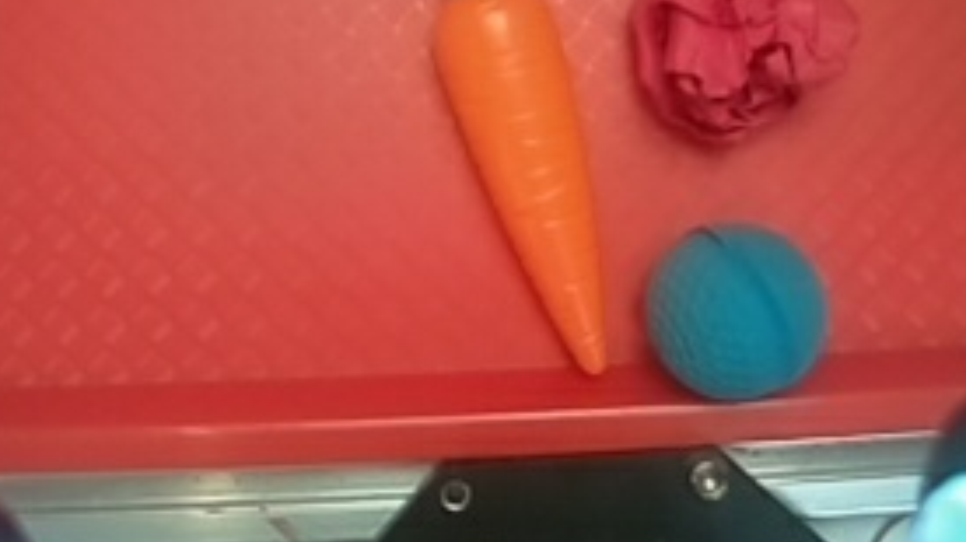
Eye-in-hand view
**Question:** To shift a zoomed-in viewing window from the blue ball over to the carrot, would the window move left or right?
**Answer:** left

**Question:** Scanning the image from left to right, is the carrot passed before the blue ball?
**Answer:** yes

